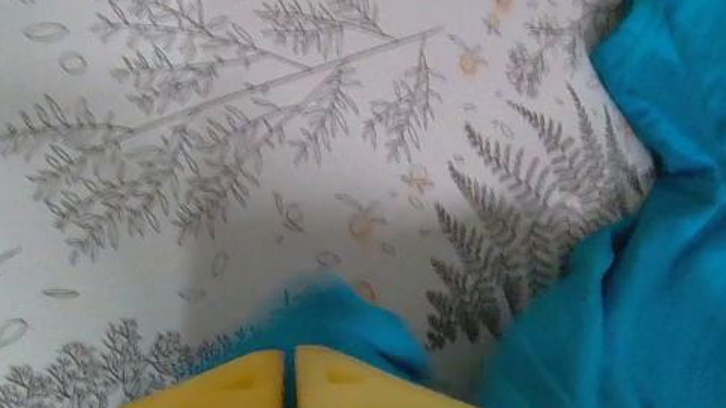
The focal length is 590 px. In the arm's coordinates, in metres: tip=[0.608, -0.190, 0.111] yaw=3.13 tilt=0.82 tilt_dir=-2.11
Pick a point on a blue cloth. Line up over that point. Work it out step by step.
Blue cloth: at (626, 366)
Going straight down, the gripper lands at: (151, 348)
Gap right in the image ≈ 0.187 m
Gap up in the image ≈ -0.016 m
Image right, in the arm's axes = (cos(yaw), sin(yaw)) = (cos(3.13), sin(3.13)) = (-1.000, 0.012)
Image up, in the arm's axes = (-sin(yaw), cos(yaw)) = (-0.012, -1.000)
Move = gap right × image right + gap up × image up = 0.187 × (-1.000, 0.012) + (-0.016) × (-0.012, -1.000) = (-0.187, 0.018) m
Goal = tip + move = (0.608, -0.190) + (-0.187, 0.018) = (0.421, -0.172) m
Length of the move = √((-0.187)² + 0.018²) = 0.188 m
Lined up before moving (within 0.02 m)? 0.188 ≥ 0.02, so no
